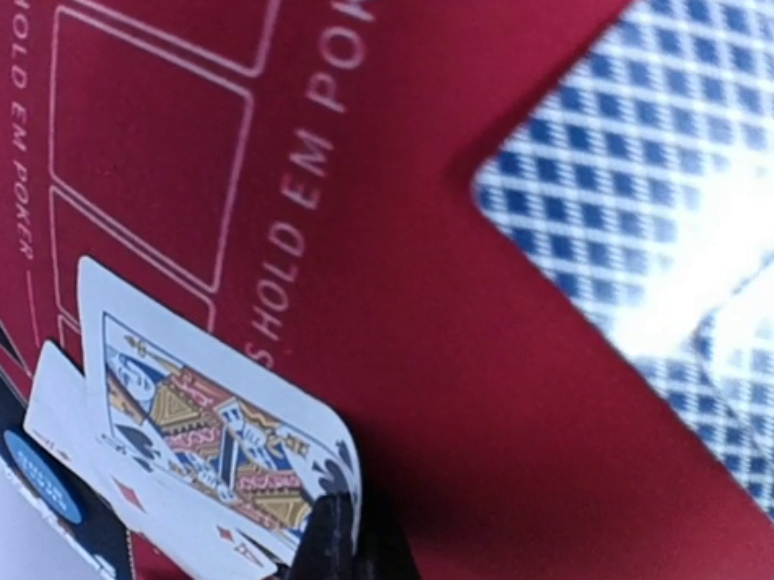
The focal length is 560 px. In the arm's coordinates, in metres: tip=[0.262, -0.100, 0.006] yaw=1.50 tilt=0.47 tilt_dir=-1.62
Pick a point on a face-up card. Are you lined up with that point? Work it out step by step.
Face-up card: pixel (228, 436)
Spot straight below the gripper: (357, 510)
Offset right in the picture ≈ -0.029 m
Offset up in the picture ≈ 0.007 m
Picture right, in the arm's axes = (cos(yaw), sin(yaw)) = (cos(1.50), sin(1.50)) = (0.071, 0.997)
Picture up, in the arm's axes = (-sin(yaw), cos(yaw)) = (-0.997, 0.071)
Move = offset right * picture right + offset up * picture up = -0.029 * (0.071, 0.997) + 0.007 * (-0.997, 0.071) = (-0.009, -0.028) m
New position = tip + move = (0.262, -0.100) + (-0.009, -0.028) = (0.253, -0.128) m
Length of the move = sqrt((-0.009)^2 + (-0.028)^2) = 0.029 m
Lined up (within 0.02 m)? 0.029 >= 0.02, so no
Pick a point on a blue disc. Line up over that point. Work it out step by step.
Blue disc: pixel (33, 465)
Spot straight below the gripper: (357, 510)
Offset right in the picture ≈ -0.145 m
Offset up in the picture ≈ -0.076 m, after correcting for the viewing angle (in raw pixels, the point is above the landing spot)
Picture right, in the arm's axes = (cos(yaw), sin(yaw)) = (cos(1.50), sin(1.50)) = (0.071, 0.997)
Picture up, in the arm's axes = (-sin(yaw), cos(yaw)) = (-0.997, 0.071)
Move = offset right * picture right + offset up * picture up = -0.145 * (0.071, 0.997) + (-0.076) * (-0.997, 0.071) = (0.065, -0.150) m
New position = tip + move = (0.262, -0.100) + (0.065, -0.150) = (0.327, -0.250) m
Length of the move = sqrt(0.065^2 + (-0.150)^2) = 0.163 m
Lined up before moving (within 0.02 m)? 0.163 >= 0.02, so no
